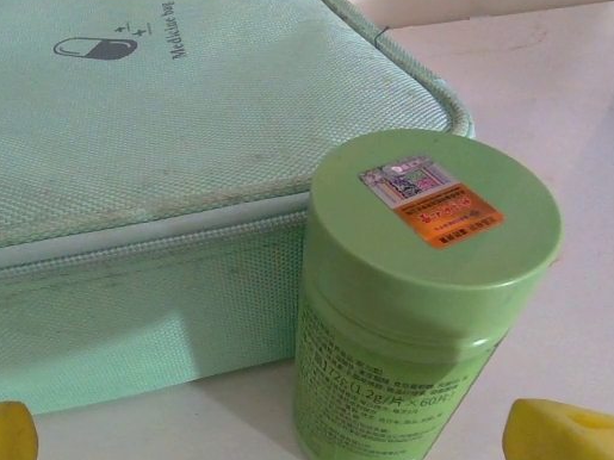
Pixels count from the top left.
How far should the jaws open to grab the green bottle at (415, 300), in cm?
about 4.5 cm
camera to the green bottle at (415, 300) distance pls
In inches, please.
about 3.2 in
